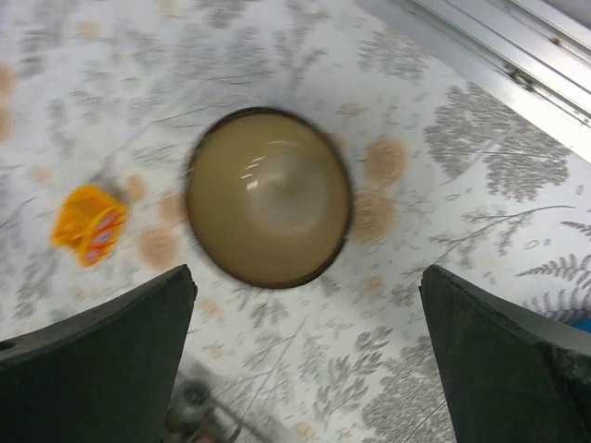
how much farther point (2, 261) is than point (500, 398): 327 millimetres
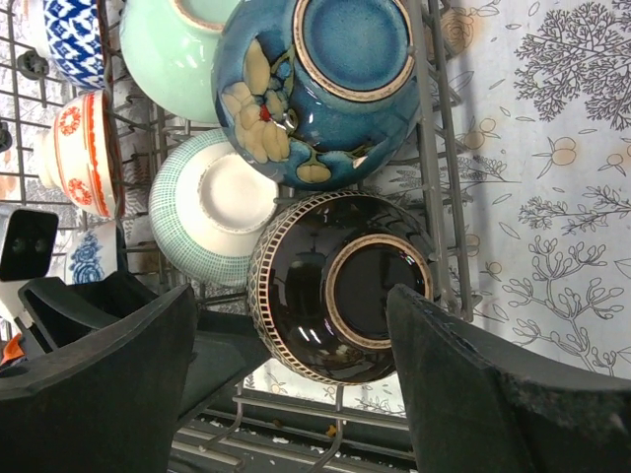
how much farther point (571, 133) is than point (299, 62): 45 millimetres
